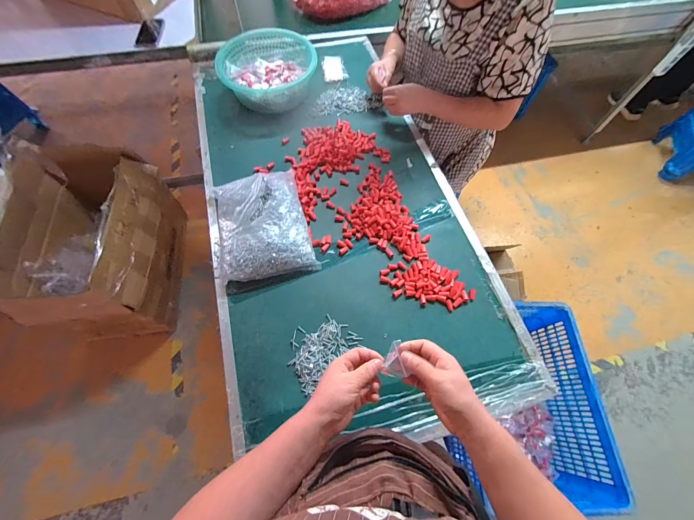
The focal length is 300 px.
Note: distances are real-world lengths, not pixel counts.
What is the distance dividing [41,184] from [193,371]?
98.4 cm

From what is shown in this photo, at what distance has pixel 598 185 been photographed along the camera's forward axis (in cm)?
178.1

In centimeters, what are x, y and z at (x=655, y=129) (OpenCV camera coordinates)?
(188.1, -79.7, 184.6)

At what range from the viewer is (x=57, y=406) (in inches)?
50.90

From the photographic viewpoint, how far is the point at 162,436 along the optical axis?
1182 millimetres

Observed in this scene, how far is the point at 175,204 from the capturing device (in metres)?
1.384

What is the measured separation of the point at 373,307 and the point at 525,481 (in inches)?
14.70

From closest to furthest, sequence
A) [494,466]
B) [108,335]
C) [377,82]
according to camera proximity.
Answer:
[494,466] < [377,82] < [108,335]

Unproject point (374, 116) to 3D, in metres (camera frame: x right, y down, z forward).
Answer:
(0.082, -0.430, 0.905)

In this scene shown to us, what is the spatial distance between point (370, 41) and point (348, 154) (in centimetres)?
54.6

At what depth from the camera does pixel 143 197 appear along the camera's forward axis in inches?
46.99

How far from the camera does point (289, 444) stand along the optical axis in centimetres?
36.7

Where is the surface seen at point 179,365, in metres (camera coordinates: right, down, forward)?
(-0.708, 0.447, 1.282)

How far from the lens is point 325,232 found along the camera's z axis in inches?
28.23

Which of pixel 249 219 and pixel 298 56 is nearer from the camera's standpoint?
pixel 249 219

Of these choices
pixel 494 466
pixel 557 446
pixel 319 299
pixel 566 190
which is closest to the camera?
pixel 494 466

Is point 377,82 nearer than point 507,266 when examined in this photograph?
Yes

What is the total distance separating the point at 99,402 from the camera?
47.99 inches

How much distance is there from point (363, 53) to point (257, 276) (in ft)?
2.856

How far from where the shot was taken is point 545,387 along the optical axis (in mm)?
578

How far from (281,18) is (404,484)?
1824 mm

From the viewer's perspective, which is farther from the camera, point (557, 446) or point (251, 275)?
point (557, 446)

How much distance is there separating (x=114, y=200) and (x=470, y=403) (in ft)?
4.148
